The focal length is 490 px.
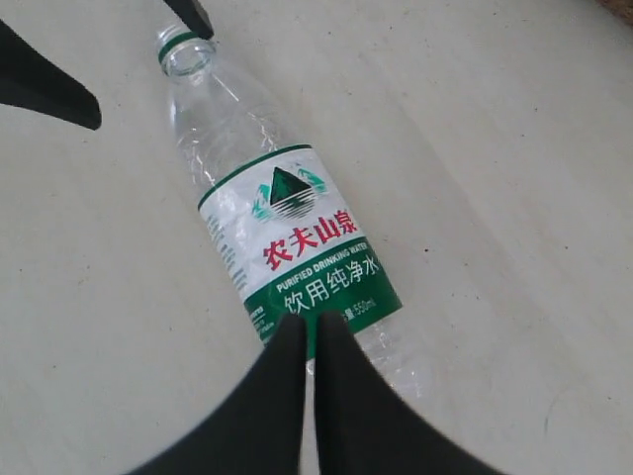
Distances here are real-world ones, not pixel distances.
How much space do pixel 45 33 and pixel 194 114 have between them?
0.159m

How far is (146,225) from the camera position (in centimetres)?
29.5

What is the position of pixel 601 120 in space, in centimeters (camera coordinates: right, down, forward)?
(14.9, -4.9, 25.6)

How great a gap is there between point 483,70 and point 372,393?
0.235m

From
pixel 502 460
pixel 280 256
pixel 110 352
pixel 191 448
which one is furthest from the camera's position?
pixel 110 352

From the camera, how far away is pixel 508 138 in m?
0.264

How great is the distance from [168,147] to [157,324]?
4.16 inches

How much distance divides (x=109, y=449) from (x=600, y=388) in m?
0.261

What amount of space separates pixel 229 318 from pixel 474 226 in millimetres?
144

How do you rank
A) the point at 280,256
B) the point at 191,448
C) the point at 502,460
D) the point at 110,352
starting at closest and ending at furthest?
the point at 191,448 < the point at 280,256 < the point at 502,460 < the point at 110,352

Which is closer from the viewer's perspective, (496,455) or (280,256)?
(280,256)

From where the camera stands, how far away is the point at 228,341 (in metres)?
0.274

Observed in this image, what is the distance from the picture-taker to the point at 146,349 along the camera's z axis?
282 millimetres

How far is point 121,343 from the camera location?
0.938 feet

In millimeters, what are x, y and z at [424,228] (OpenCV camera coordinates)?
(59, 7, 264)

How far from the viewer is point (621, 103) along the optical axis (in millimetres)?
256

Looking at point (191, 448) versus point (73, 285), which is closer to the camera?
point (191, 448)

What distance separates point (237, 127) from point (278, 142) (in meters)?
0.023

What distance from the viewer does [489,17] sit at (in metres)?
0.276

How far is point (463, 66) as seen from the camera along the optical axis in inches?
10.80

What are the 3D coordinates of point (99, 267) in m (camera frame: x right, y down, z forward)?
(-0.130, 0.032, 0.296)

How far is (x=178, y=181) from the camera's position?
29.6 centimetres

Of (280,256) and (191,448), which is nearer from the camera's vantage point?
(191,448)
